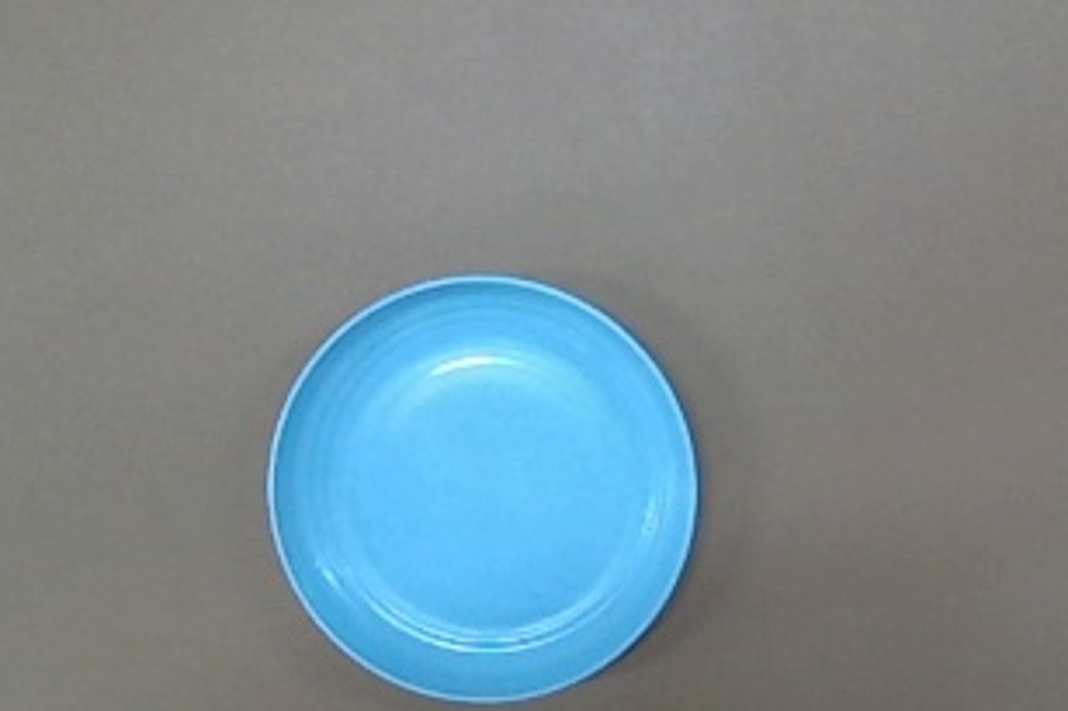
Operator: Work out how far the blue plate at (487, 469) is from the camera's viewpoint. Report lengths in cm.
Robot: 63.4 centimetres
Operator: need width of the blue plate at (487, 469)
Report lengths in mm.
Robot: 197 millimetres
